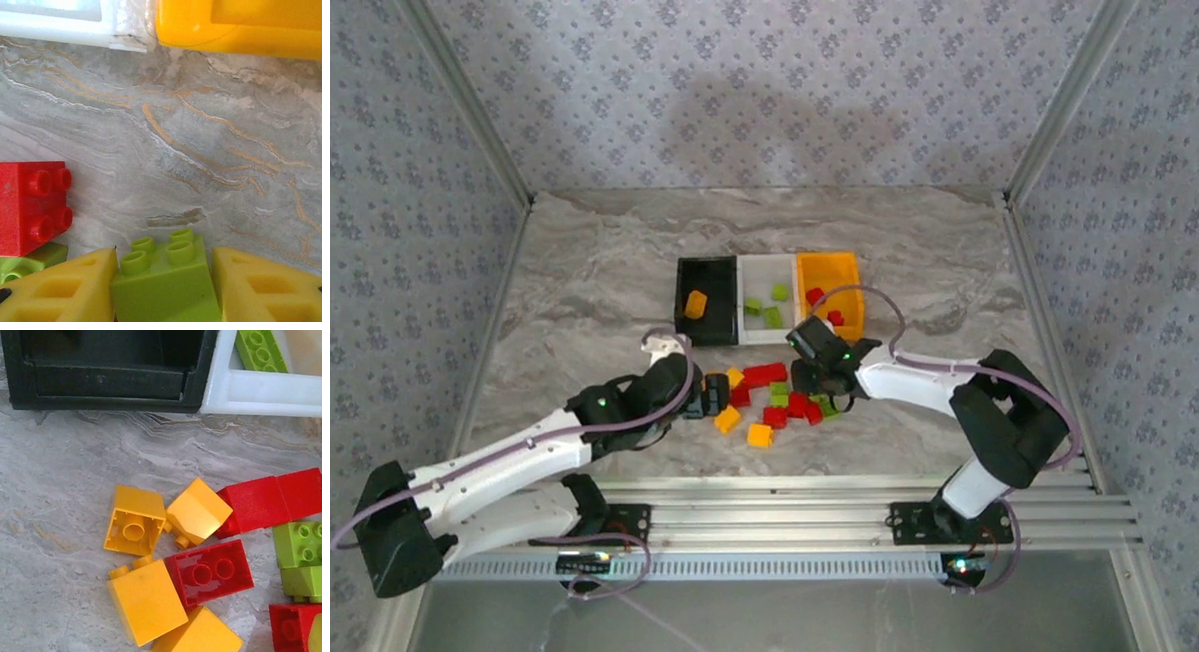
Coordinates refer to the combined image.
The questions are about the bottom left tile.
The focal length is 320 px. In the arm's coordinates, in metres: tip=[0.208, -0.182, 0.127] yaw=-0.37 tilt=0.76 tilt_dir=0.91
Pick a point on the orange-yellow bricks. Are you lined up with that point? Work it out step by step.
Orange-yellow bricks: pixel (145, 601)
Spot straight below the gripper: (102, 615)
Error right in the picture ≈ 0.019 m
Error up in the picture ≈ 0.009 m
Picture right, in the arm's axes = (cos(yaw), sin(yaw)) = (cos(-0.37), sin(-0.37)) = (0.932, -0.362)
Picture up, in the arm's axes = (-sin(yaw), cos(yaw)) = (0.362, 0.932)
Move = error right × picture right + error up × picture up = 0.019 × (0.932, -0.362) + 0.009 × (0.362, 0.932) = (0.021, 0.002) m
New position = tip + move = (0.208, -0.182) + (0.021, 0.002) = (0.229, -0.180) m
Distance to move = √(0.021² + 0.002²) = 0.021 m
Lined up (within 0.02 m)? 0.021 ≥ 0.02, so no
